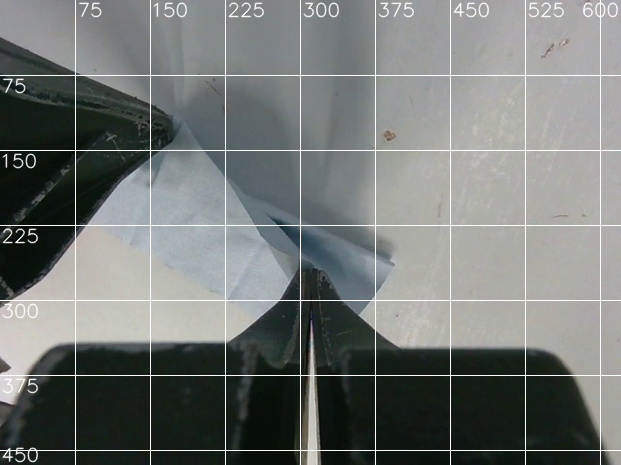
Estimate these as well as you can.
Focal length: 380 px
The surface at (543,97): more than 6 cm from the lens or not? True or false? True.
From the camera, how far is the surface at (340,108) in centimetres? About 14.5 cm.
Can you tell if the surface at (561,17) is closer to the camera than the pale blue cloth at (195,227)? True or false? True.
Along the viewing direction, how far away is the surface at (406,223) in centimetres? About 16.3 cm.
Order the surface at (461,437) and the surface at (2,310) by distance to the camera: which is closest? The surface at (461,437).
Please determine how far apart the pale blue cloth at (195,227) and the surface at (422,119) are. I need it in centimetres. About 11.5 cm.
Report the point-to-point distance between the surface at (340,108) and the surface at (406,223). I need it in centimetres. About 5.6 cm.
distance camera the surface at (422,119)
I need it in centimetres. About 14.2 cm.
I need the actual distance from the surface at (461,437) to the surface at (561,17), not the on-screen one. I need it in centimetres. About 14.1 cm.
